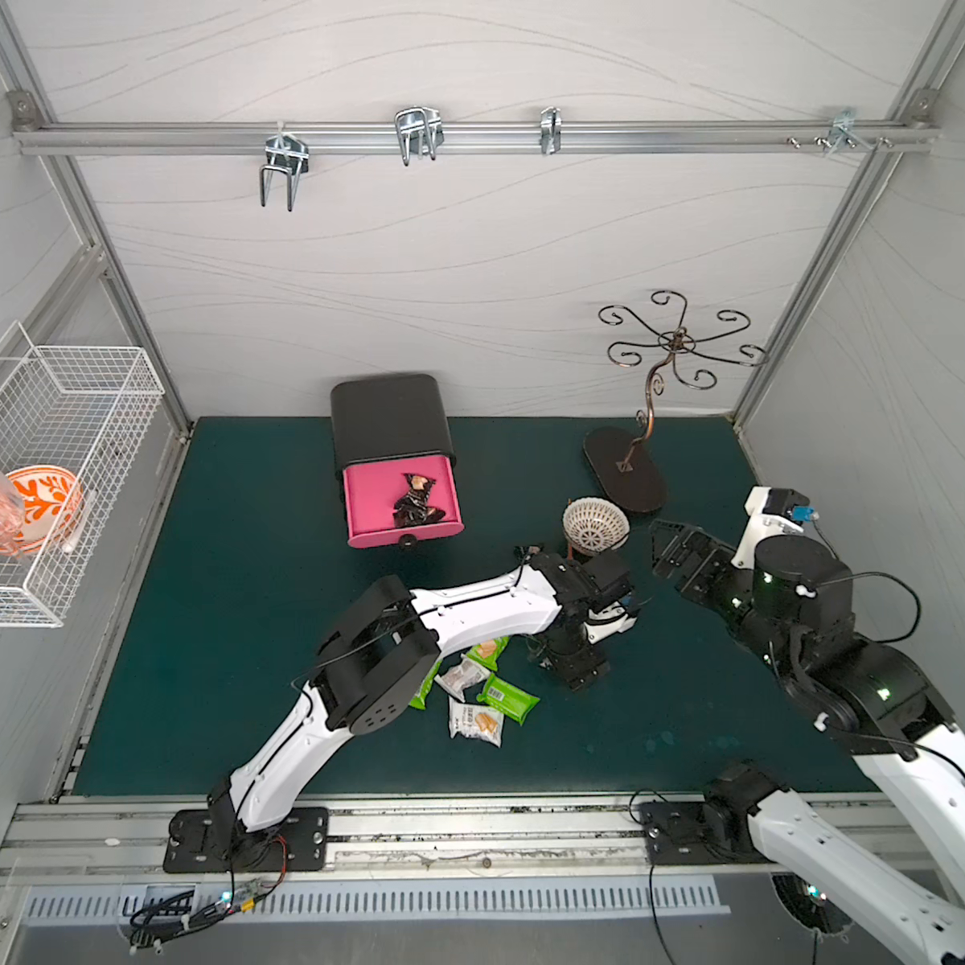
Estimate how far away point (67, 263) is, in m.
0.909
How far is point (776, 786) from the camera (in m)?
0.654
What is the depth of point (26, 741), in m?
0.794
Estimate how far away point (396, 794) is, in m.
0.805
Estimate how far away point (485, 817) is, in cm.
77.5
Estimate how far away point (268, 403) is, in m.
1.235
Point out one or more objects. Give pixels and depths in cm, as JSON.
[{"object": "metal rail bar", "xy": [899, 141], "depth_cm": 80.8}, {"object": "white cookie packet bottom", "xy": [474, 721], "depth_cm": 82.7}, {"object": "black metal jewelry stand", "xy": [636, 487], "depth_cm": 111.0}, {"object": "white cookie packet", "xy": [467, 674], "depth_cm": 87.5}, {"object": "white wire basket", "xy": [34, 458], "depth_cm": 75.5}, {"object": "orange patterned bowl", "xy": [51, 497], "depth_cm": 68.7}]
